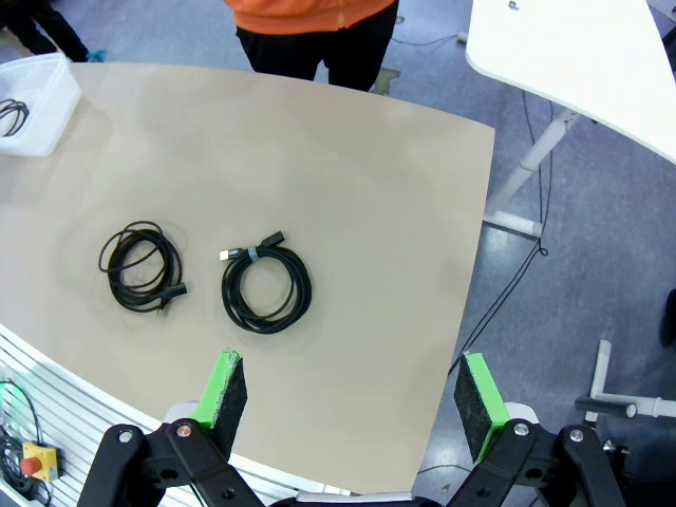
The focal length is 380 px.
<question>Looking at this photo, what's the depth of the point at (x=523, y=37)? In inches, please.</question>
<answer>25.9 in</answer>
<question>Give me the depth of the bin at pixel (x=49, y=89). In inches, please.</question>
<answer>20.6 in</answer>
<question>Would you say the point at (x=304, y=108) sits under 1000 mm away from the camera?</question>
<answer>yes</answer>
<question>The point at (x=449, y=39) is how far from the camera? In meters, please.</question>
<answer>1.712 m</answer>
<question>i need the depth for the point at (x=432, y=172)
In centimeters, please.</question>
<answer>56.8 cm</answer>
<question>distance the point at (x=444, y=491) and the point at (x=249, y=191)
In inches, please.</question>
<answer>52.7 in</answer>
